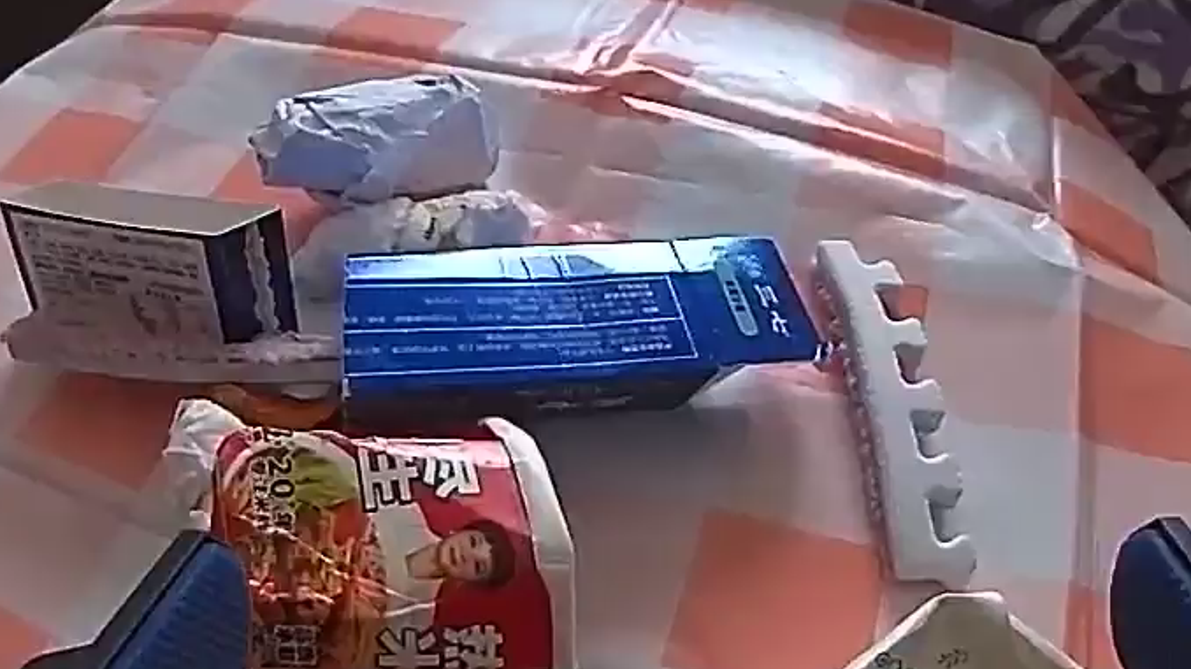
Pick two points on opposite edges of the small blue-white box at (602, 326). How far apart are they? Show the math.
Physical span ≈ 14.3 cm
Opposite edges: (342, 339), (809, 316)
Span in the image = √((809 − 342)² + (339 − 316)²) = 468 px
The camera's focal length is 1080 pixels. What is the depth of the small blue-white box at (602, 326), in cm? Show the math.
Depth = focal length × physical span / span in the image = 1080 × 14.3 / 468 = 33.0 cm
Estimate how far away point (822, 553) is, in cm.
31.0
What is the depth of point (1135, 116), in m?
0.573
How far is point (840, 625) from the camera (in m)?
0.291
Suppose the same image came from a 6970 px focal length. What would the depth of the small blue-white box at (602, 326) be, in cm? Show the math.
Depth = focal length × physical span / span in the image = 6970 × 14.3 / 468 = 213.0 cm
